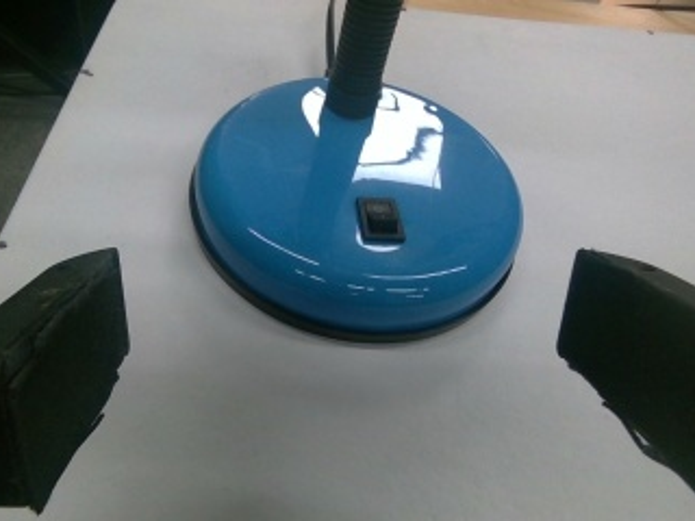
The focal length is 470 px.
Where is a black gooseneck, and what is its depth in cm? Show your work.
Location: (361, 51)
Edge pixels: (336, 49), (385, 61)
Size in pixels = √((385 - 336)² + (61 - 49)²) = 50 px
Actual size ≈ 2.1 cm
Depth = focal length × actual size / size in pixels = 470 × 2.1 / 50 = 19.7 cm
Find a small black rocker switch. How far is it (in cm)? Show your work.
Location: (381, 218)
Edge pixels: (359, 221), (400, 221)
Size in pixels = 400 - 359 = 41 px
Actual size ≈ 1.5 cm
Depth = focal length × actual size / size in pixels = 470 × 1.5 / 41 = 17.2 cm
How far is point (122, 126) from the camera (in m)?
0.232
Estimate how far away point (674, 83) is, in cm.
32.9
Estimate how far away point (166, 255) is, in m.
0.184
